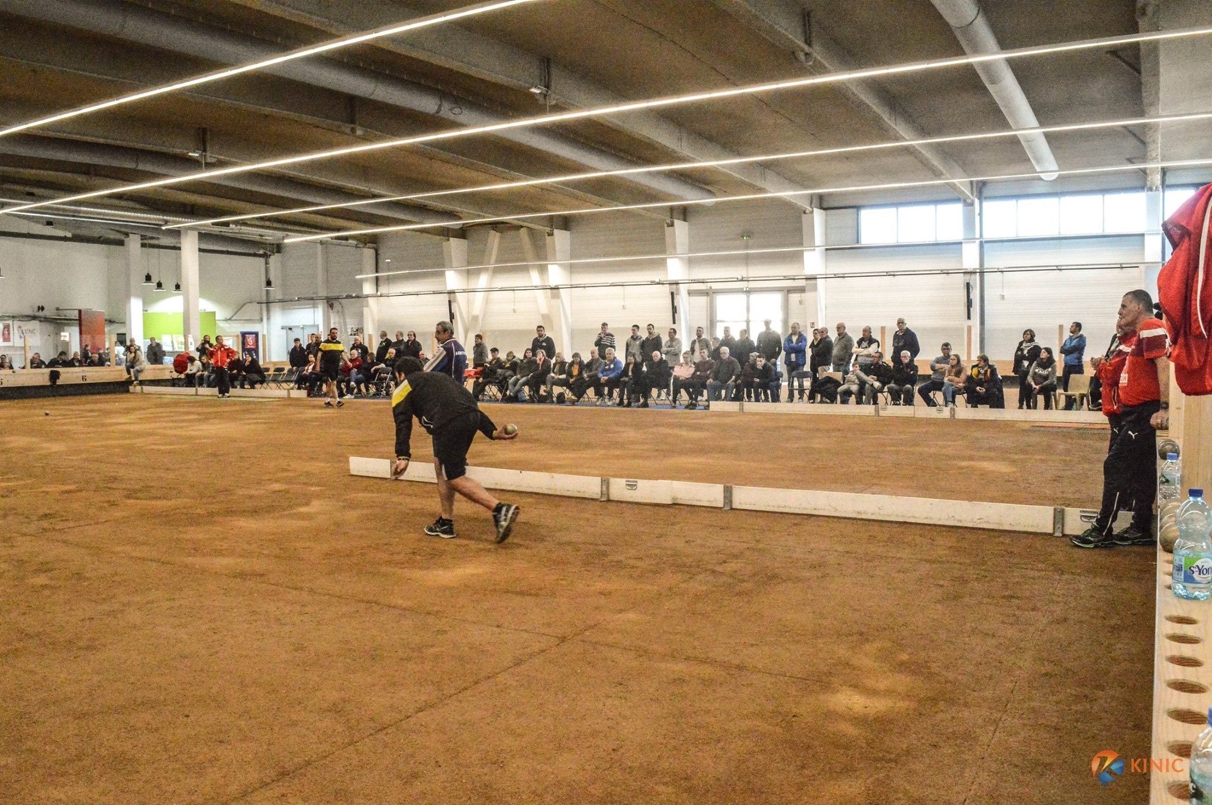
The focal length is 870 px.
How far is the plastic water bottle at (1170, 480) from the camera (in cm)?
439.5
